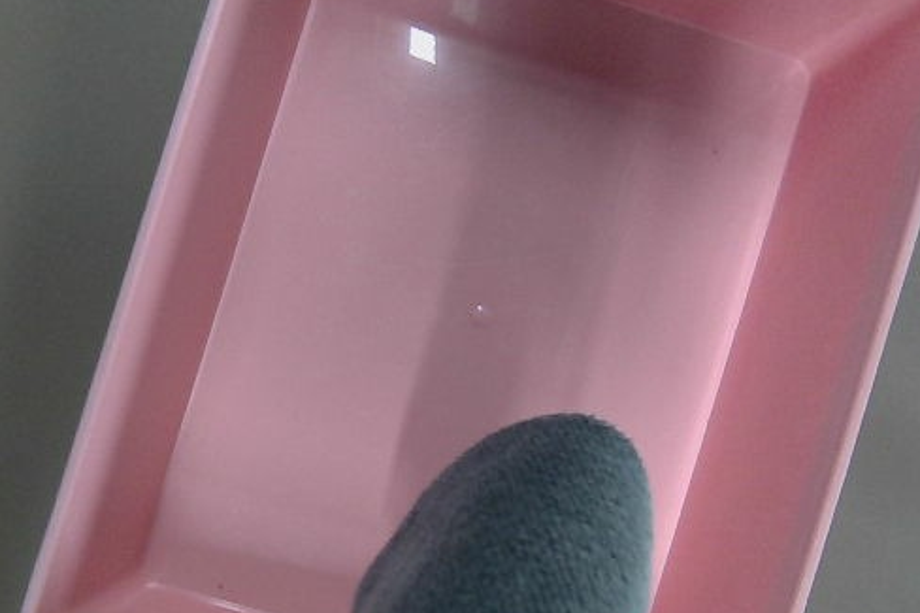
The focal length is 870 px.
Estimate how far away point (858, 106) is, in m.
0.344
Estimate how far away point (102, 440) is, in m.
0.291
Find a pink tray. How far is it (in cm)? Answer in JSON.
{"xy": [464, 204], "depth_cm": 38.3}
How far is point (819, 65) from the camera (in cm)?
38.0
